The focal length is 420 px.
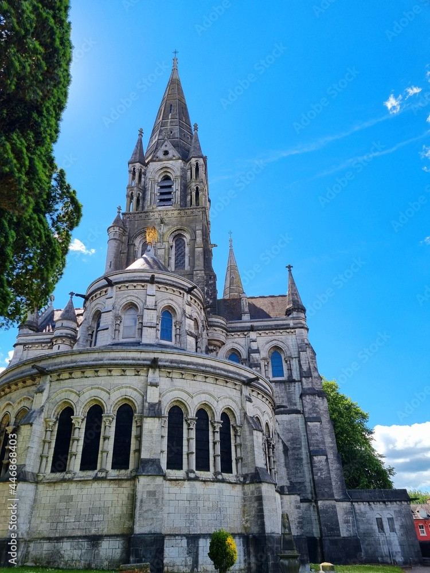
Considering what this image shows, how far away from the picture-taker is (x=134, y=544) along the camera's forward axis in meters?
13.4

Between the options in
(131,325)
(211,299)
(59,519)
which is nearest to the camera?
(59,519)

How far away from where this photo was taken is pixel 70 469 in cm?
1518

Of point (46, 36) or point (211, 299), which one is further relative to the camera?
point (211, 299)

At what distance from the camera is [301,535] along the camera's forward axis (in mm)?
20719

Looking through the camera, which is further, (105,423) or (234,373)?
(234,373)

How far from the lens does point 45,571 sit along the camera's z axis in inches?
504

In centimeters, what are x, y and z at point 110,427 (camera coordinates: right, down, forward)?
(-390, 530, 1575)

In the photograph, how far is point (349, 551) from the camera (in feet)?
77.5

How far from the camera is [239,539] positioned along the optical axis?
618 inches

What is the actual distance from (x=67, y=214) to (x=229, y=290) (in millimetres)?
35608

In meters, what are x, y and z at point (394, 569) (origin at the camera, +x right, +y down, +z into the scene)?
(8.76, 13.82, 20.47)

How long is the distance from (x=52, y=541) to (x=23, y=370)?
715 cm

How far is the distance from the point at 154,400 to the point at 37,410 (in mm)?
4520

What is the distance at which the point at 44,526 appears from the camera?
14414 millimetres

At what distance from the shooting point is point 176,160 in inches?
1651

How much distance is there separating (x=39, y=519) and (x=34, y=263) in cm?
895

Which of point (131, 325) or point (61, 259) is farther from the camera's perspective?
point (131, 325)

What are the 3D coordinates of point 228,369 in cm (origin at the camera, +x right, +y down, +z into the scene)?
(61, 377, 1897)

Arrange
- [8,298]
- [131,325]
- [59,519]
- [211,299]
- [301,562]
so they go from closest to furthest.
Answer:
[8,298]
[59,519]
[301,562]
[131,325]
[211,299]

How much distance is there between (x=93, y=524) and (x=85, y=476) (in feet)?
5.20

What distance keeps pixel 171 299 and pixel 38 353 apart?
12.9 meters

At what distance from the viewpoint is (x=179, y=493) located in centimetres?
1520
